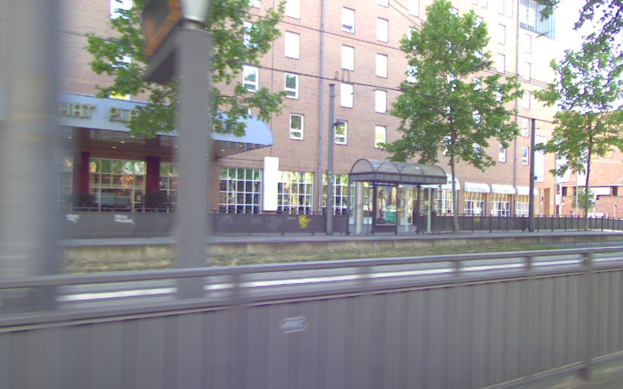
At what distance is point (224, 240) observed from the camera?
46.0 ft

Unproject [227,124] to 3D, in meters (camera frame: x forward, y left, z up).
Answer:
(18.08, 3.29, 2.64)

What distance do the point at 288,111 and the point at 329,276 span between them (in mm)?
26461

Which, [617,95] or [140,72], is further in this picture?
[617,95]

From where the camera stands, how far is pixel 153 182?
1089 inches

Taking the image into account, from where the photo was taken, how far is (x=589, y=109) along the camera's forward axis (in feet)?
90.9

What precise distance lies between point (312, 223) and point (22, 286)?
12690 millimetres

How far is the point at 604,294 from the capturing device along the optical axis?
3643 millimetres

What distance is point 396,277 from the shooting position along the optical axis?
7.47 metres

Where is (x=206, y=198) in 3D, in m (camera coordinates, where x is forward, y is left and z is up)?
(4.29, 0.97, -0.03)

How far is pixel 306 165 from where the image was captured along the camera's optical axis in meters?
33.5

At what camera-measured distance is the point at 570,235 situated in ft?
77.4

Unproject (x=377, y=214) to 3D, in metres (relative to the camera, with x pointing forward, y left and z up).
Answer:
(21.11, -2.99, -0.91)

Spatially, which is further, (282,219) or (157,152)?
(157,152)

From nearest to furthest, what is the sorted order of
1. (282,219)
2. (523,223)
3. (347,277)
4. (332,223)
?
(347,277) → (282,219) → (332,223) → (523,223)

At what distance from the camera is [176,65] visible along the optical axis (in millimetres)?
4124

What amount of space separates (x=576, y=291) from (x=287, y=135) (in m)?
29.8

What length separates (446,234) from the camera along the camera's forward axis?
18966mm

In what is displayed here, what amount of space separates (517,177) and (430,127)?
2935 cm

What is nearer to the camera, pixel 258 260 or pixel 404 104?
pixel 258 260

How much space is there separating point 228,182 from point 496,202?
85.9 ft

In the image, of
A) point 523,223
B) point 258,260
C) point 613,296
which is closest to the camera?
point 613,296

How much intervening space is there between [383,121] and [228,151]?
13674 millimetres
